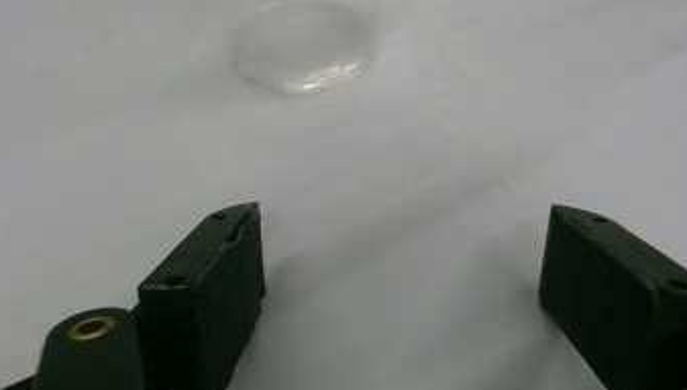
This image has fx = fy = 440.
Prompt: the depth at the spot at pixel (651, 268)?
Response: approximately 6.3cm

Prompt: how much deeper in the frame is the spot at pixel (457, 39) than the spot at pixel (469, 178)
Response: approximately 3.1cm

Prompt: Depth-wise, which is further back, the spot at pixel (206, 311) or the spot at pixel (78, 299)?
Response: the spot at pixel (78, 299)

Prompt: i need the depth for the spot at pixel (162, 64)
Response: approximately 15.2cm

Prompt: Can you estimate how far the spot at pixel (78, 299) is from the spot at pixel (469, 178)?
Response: approximately 10.7cm

